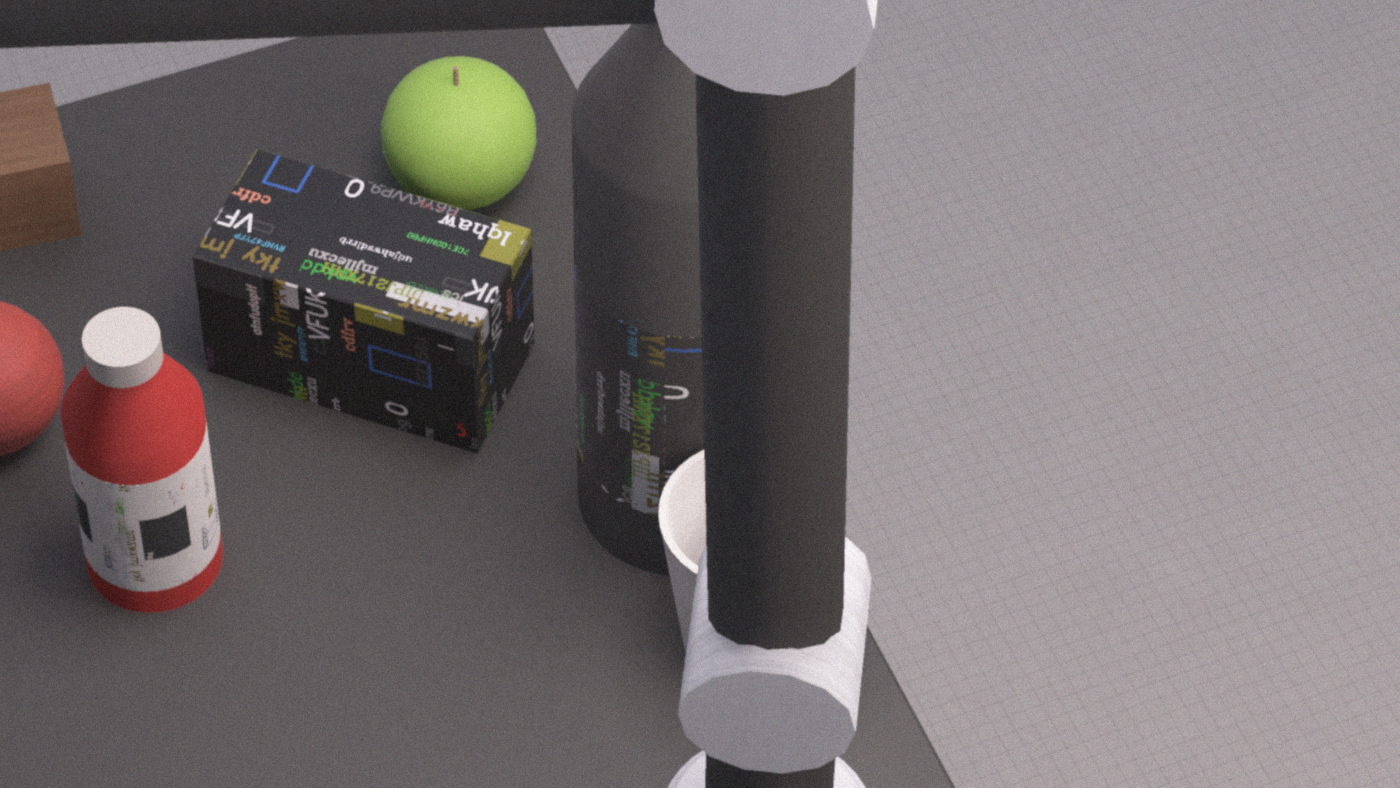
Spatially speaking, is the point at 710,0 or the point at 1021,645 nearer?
the point at 710,0

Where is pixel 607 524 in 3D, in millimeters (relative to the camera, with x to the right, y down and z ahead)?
(-38, 54, 1669)

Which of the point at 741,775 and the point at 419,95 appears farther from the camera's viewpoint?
the point at 419,95

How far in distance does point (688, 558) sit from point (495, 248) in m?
0.160

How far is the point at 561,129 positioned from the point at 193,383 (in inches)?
11.48

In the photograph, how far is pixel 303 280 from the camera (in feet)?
5.490

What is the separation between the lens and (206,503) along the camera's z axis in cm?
163.3

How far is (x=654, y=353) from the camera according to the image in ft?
5.136

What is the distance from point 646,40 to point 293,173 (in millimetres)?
279

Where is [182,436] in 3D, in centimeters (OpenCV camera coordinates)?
(-20.3, 1.7, 158.9)

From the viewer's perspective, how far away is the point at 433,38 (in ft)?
6.124

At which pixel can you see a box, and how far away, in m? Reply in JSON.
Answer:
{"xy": [366, 300], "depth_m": 1.667}

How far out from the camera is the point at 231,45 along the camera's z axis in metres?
2.713

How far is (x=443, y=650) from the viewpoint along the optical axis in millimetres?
1651

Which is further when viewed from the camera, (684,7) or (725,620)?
(725,620)

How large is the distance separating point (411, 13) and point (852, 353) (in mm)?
1372

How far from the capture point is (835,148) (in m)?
1.241

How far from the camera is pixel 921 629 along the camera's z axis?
7.939 feet
